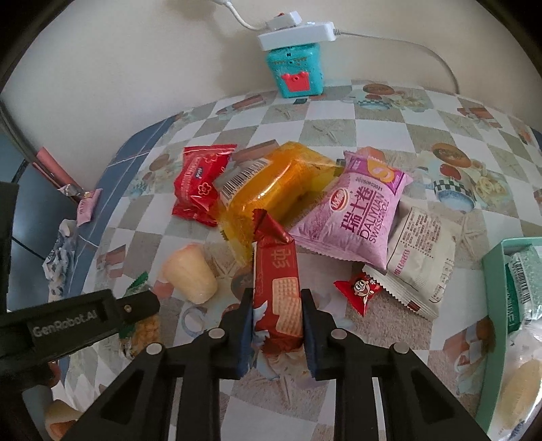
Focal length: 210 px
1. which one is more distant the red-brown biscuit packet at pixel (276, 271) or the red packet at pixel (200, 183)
the red packet
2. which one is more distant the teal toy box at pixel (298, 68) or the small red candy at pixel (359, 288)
the teal toy box
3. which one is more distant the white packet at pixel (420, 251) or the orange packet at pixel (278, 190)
the orange packet
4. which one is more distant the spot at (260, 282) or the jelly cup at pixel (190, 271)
the jelly cup at pixel (190, 271)
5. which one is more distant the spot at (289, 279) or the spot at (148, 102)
the spot at (148, 102)
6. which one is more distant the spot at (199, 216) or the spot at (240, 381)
the spot at (199, 216)
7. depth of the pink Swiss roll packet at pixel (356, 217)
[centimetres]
11.7cm
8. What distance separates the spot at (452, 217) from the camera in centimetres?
13.2cm
